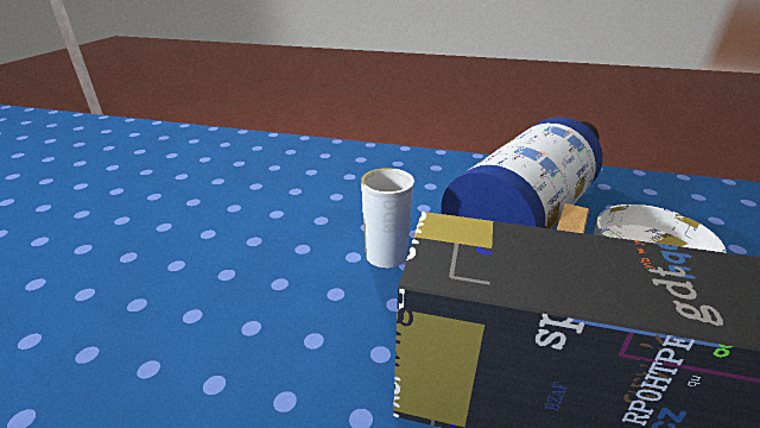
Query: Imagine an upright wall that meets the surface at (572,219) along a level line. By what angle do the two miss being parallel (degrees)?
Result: 90
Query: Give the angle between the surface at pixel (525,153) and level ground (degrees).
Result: 3
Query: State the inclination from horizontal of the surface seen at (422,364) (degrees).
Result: 90
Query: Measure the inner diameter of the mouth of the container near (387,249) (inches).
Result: 1.2
